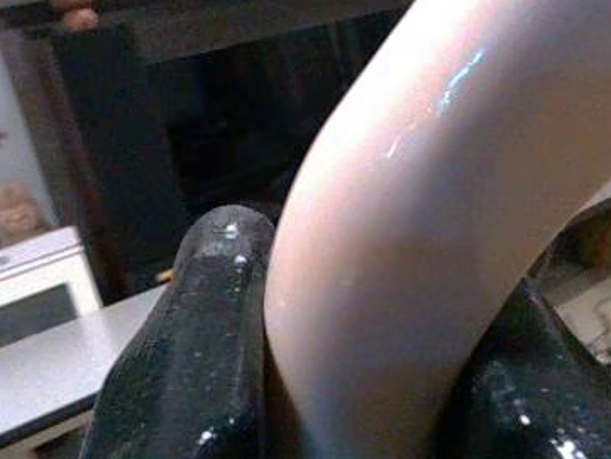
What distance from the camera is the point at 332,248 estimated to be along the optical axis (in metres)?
0.06

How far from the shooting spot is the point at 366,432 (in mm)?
66

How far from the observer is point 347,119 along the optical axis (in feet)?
0.21

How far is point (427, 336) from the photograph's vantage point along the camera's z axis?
6.2 cm

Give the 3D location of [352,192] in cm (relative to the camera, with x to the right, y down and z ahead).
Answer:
(0.4, -0.3, 6.0)

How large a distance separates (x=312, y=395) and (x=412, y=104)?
29 millimetres

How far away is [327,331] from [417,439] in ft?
0.05

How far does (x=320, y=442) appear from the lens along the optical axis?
6.7 centimetres

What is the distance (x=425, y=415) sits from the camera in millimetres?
67

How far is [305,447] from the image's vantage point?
6.7cm

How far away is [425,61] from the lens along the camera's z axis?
0.195 feet

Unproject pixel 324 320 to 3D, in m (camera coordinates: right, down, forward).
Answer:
(0.002, 0.008, 0.063)

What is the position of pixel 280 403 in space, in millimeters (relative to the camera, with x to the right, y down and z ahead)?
(-3, 17, 67)

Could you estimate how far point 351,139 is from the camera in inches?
2.40
